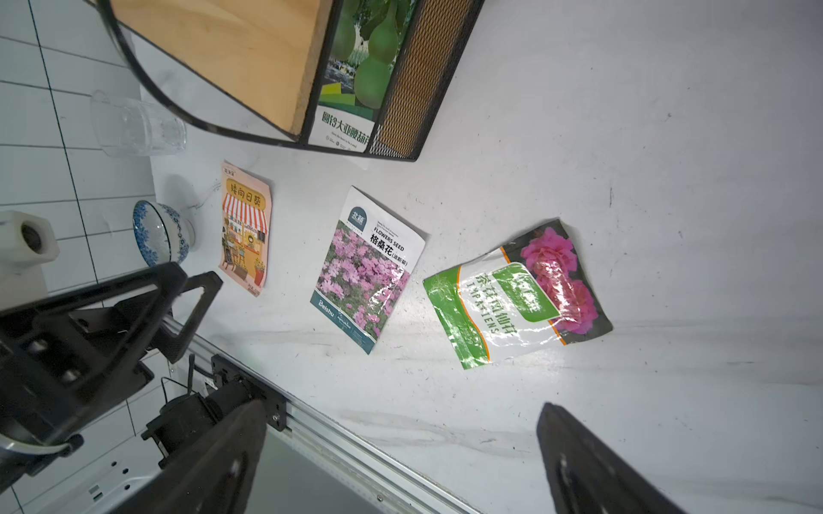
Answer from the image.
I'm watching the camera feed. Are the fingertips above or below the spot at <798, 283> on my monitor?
Below.
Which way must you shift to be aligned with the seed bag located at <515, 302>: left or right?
Right.
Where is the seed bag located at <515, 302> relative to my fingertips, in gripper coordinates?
0.108 m to the right, 0.073 m down and 0.170 m forward.
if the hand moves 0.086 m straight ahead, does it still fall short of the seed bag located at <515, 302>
Yes.
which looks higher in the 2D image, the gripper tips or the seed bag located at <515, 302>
The seed bag located at <515, 302>.
